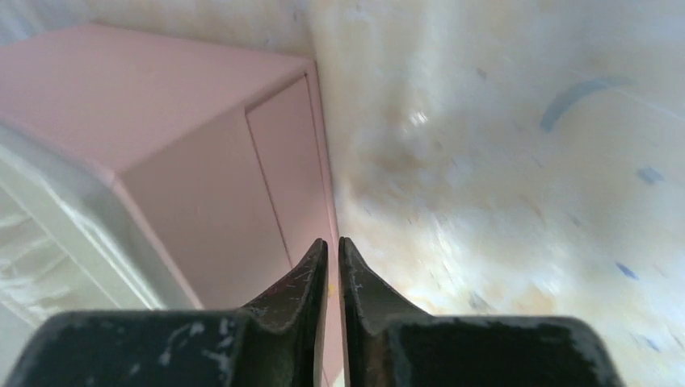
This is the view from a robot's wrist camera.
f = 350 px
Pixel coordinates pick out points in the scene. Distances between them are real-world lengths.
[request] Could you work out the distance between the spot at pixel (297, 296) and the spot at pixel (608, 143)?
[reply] 0.09m
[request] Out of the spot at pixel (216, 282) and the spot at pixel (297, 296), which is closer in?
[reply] the spot at pixel (297, 296)
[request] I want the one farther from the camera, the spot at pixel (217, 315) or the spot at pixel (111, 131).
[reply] the spot at pixel (111, 131)
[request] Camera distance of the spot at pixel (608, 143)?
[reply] 0.09m
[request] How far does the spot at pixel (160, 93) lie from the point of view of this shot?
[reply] 0.11m
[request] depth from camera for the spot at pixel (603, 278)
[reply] 0.11m
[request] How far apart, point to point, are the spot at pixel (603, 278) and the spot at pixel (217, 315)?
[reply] 0.12m
